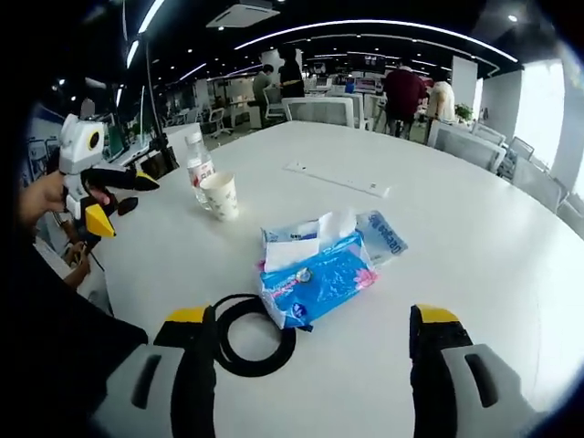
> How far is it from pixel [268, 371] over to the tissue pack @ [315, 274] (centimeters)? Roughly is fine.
About 13 cm.
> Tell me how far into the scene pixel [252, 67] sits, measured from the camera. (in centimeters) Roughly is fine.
About 413 cm.
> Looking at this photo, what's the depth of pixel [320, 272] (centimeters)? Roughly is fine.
About 22 cm.
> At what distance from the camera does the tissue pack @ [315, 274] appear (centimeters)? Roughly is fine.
About 22 cm.
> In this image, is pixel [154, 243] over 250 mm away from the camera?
Yes.
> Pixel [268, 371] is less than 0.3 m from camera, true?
Yes.
